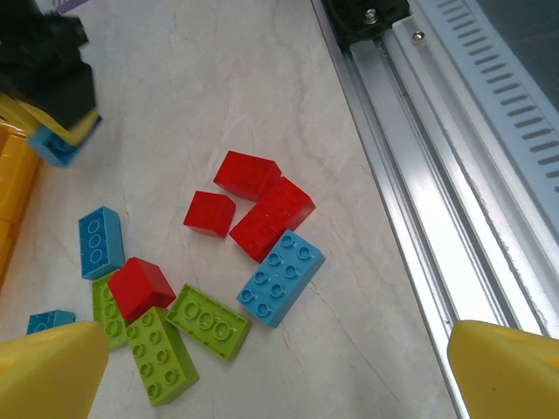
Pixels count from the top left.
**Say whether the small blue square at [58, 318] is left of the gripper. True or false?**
True.

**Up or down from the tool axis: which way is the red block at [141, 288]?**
down

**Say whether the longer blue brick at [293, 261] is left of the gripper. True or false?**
False.

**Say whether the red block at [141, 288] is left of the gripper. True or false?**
True.

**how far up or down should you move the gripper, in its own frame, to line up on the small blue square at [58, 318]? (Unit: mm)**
down 142

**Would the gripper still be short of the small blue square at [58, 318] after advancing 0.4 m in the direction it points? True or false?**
False.

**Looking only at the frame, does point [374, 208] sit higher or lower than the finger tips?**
Higher.

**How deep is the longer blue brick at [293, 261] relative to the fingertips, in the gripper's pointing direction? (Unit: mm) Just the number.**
134

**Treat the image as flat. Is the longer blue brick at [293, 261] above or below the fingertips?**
Above.

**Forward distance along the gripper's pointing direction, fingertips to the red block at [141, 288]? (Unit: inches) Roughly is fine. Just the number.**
6

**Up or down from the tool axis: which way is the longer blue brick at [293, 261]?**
down

